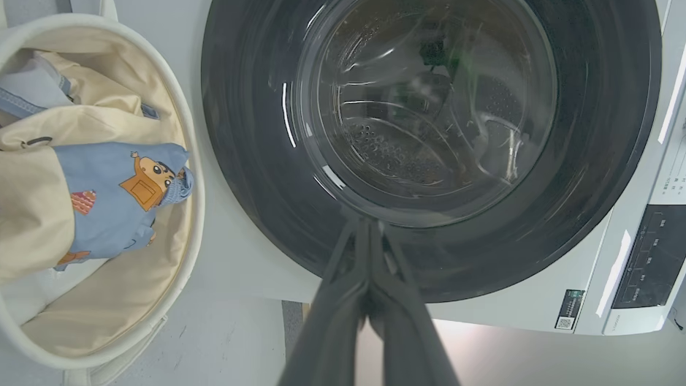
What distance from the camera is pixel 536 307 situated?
0.470 metres

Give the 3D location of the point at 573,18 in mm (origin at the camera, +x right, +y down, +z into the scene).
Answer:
(227, -173, 331)

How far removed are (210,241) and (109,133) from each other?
0.844 feet

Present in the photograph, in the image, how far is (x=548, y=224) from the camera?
0.400 meters

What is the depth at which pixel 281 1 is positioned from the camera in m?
0.383

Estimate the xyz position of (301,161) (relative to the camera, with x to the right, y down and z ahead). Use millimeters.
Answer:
(-52, -38, 467)

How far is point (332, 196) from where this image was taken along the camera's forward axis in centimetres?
47.6

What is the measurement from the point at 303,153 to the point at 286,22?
0.506 ft

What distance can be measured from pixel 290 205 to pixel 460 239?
21.8 cm

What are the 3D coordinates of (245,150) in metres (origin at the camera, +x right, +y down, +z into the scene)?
(-0.117, -0.049, 0.446)

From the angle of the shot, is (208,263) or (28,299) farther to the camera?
(208,263)

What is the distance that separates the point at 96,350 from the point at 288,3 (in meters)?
0.382

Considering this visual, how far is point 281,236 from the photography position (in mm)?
476

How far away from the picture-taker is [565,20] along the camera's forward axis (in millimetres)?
337

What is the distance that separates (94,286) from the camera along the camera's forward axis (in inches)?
16.19

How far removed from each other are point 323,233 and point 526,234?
0.816ft

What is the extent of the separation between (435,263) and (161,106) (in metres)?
0.360

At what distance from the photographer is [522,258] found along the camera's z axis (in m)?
0.410

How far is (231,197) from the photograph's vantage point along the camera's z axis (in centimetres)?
51.4

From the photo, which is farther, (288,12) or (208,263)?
(208,263)
